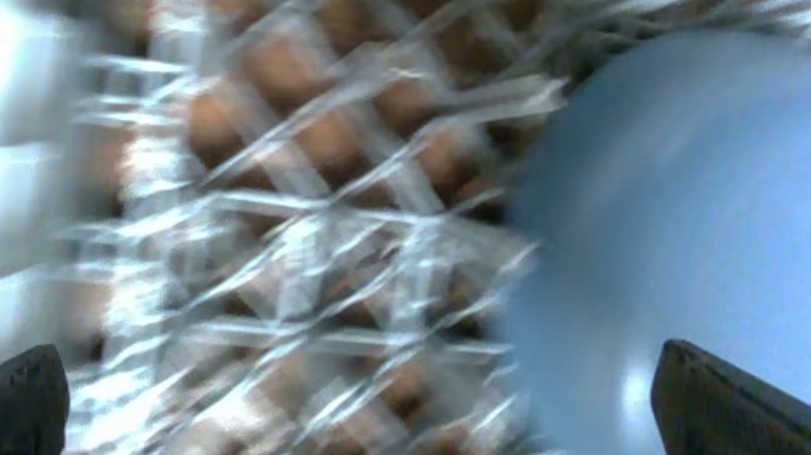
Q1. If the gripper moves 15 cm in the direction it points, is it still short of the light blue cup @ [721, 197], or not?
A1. No.

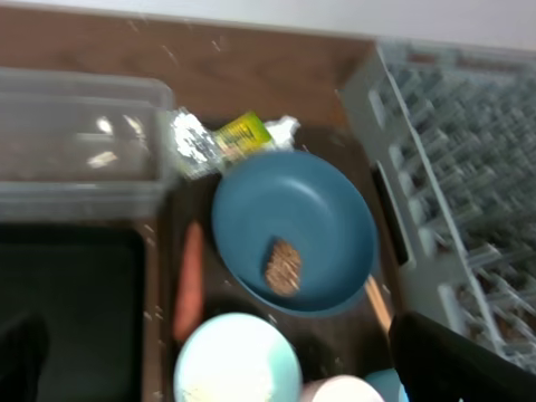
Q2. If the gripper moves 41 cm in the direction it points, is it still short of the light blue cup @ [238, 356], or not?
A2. No.

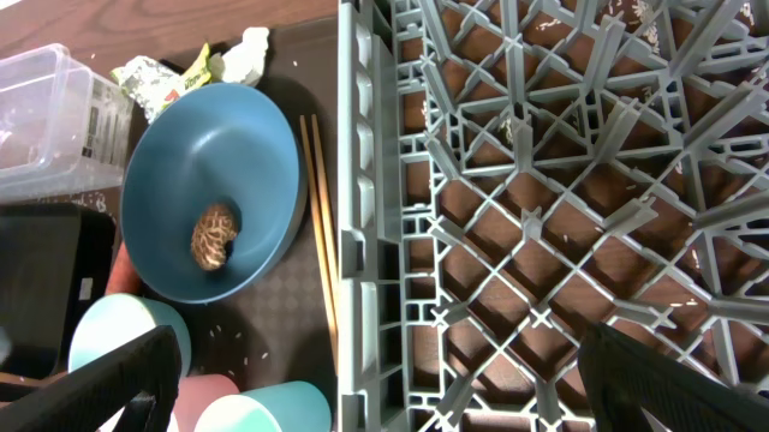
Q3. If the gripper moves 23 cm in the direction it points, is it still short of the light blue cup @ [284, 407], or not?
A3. No.

